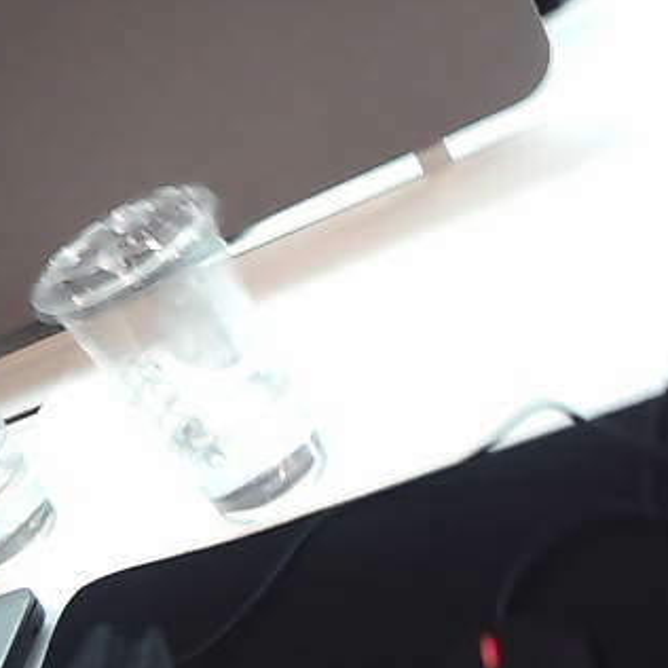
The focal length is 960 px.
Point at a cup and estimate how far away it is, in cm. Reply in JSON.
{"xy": [146, 288], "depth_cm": 39.5}
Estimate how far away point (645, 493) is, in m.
0.35
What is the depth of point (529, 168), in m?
0.62
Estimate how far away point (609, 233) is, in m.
0.51
